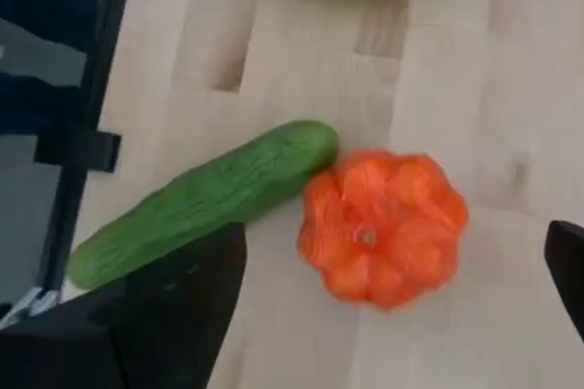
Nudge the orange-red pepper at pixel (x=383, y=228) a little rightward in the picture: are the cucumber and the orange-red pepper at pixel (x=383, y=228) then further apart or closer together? further apart
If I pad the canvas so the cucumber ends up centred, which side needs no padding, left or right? right
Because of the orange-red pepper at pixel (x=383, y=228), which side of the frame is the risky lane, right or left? right
